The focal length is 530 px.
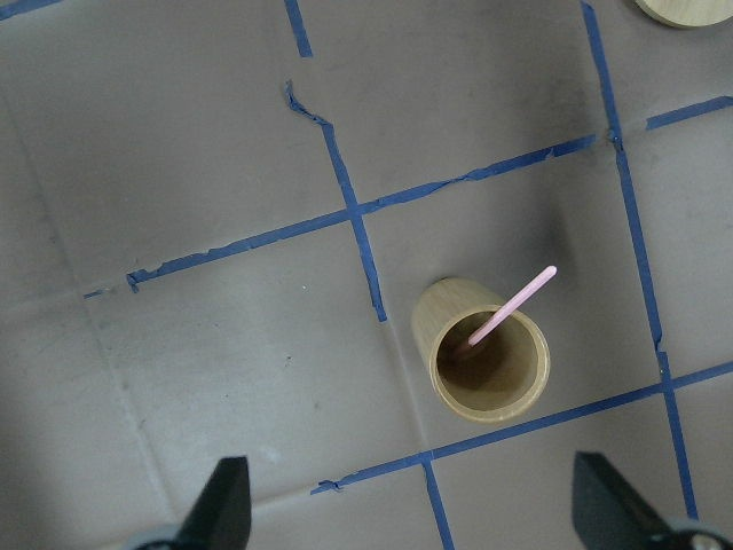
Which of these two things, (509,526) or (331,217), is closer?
(331,217)

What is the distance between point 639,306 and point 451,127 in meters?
0.236

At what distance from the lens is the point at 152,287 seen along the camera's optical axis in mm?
467

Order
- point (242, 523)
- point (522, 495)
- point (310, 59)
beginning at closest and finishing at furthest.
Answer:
1. point (242, 523)
2. point (310, 59)
3. point (522, 495)

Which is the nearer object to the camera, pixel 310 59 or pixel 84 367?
pixel 310 59

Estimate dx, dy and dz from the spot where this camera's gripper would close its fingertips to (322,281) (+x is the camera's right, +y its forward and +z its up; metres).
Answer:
(-0.056, 0.311, 0.051)

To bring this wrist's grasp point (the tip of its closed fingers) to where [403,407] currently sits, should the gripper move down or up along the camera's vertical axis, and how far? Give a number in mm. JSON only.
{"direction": "down", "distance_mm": 66}

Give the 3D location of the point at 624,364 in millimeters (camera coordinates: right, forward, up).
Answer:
(233, 490, -87)

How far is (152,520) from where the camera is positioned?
0.502 m

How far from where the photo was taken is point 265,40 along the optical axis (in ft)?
1.438

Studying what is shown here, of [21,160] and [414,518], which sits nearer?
[21,160]

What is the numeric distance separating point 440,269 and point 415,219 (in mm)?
50

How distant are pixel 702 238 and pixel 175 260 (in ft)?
1.541

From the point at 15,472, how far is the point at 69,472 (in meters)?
0.050

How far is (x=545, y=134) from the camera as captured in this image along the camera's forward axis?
1.497 feet

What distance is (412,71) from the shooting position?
0.445 metres

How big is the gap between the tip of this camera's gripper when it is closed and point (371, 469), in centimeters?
36.3

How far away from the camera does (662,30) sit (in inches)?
17.55

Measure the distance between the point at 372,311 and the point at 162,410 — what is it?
21.4 centimetres

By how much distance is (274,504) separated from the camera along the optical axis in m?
0.503

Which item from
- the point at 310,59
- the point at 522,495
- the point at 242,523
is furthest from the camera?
the point at 522,495

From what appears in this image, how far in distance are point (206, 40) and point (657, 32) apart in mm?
379

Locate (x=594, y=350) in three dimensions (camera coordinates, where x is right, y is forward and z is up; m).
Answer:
(0.204, 0.487, -0.072)

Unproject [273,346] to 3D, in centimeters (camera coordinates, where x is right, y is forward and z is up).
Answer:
(-9.1, 47.9, -6.8)

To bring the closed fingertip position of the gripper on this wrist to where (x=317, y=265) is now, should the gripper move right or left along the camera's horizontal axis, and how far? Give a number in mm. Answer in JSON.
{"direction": "left", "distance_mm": 60}

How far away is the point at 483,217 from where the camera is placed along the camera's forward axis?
0.466m

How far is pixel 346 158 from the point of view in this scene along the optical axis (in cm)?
45.5
